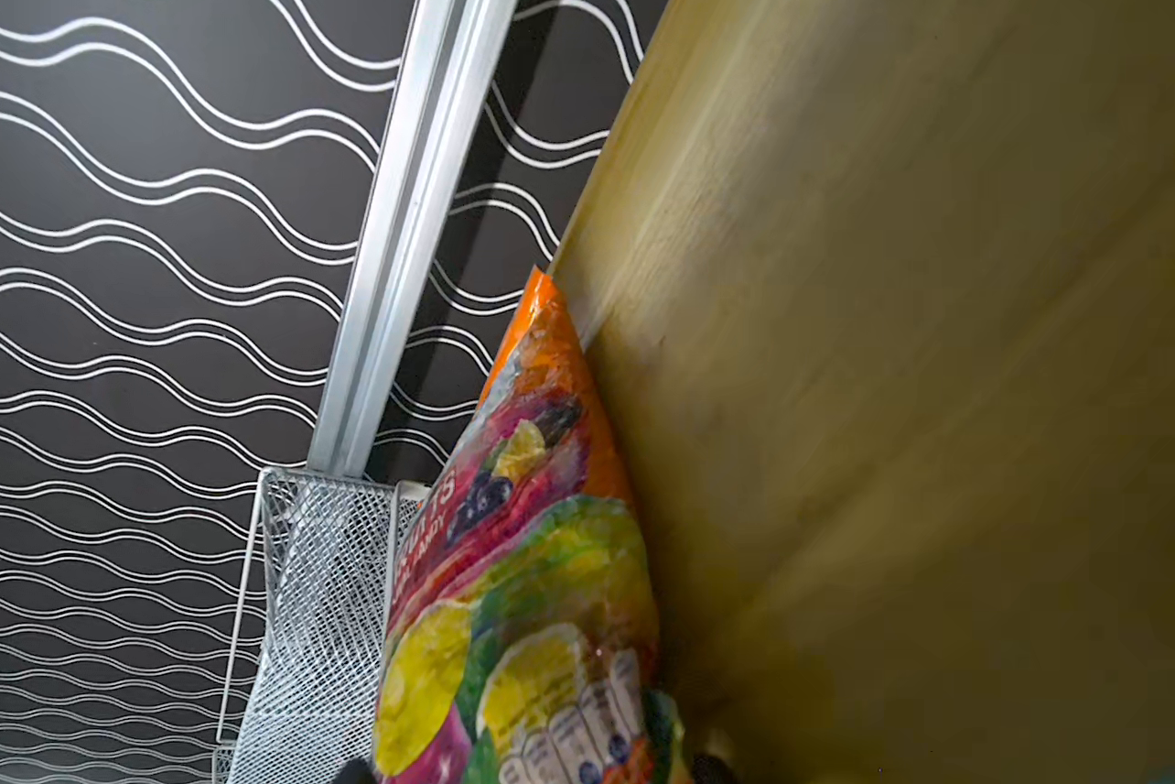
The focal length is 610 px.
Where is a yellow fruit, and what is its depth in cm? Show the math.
Position in the image: (425, 672)
Edges: (391, 774), (448, 602)
Span in the image = sqrt((448 - 391)**2 + (774 - 602)**2) = 181 px
Real span ~ 4.0 cm
Depth = focal length * real span / span in the image = 610 * 4.0 / 181 = 13.5 cm
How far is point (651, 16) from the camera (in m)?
0.24
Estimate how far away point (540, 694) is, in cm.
10.7
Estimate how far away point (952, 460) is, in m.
0.07
